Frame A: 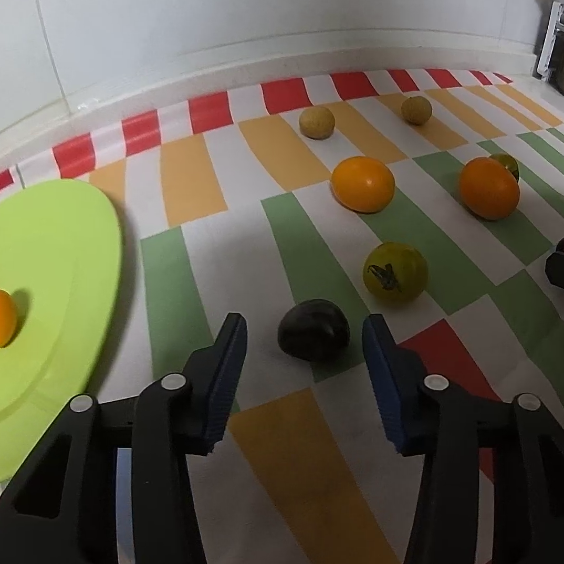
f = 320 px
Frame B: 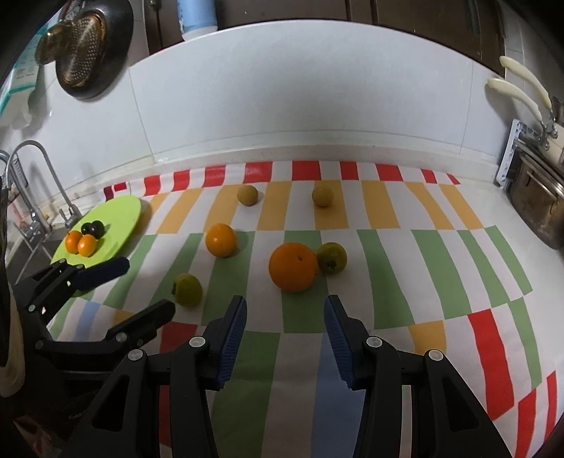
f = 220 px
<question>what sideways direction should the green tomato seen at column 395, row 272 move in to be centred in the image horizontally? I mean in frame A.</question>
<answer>Left.</answer>
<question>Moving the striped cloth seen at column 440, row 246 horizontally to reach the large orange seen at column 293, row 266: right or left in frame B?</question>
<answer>Left.</answer>
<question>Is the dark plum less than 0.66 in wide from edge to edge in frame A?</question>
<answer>No.</answer>
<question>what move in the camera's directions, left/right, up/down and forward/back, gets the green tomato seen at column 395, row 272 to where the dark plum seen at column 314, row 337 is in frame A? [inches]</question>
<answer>Left 1.4 in / down 0.9 in / back 0.6 in.</answer>
